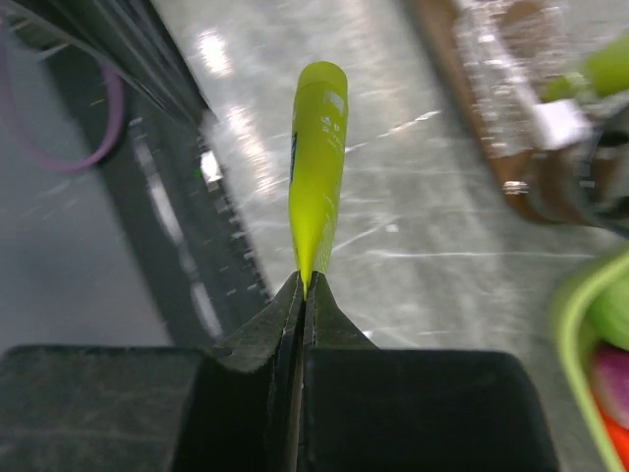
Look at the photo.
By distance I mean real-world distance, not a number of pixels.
Prompt: I'd like to know the distance between point (88, 169) and point (331, 211). Tell me briefly.
Response: Between point (88, 169) and point (331, 211), the distance is 34.7 cm.

Prompt: Please estimate how far point (373, 169) lies from point (94, 432). Answer in a sentence.
Response: Point (94, 432) lies at a distance from point (373, 169) of about 35.1 cm.

Prompt: Work out how far point (94, 432) is from the camera's viewpoint. Answer in a sentence.
Response: Relative to the camera, point (94, 432) sits at a depth of 3.0 cm.

Prompt: Okay, point (88, 169) versus point (331, 211): which one's closer to the camera? Answer in a sentence.
Response: Looking at point (88, 169) and point (331, 211), the camera sits closer to point (331, 211).

